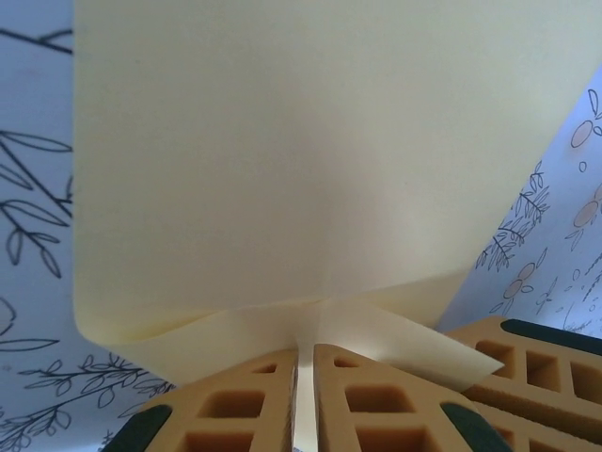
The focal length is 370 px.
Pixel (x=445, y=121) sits 76 mm from the camera.
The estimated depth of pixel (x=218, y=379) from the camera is 73 mm.
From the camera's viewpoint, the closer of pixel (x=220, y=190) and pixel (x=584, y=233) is pixel (x=220, y=190).
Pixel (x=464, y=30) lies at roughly 66 mm from the camera.
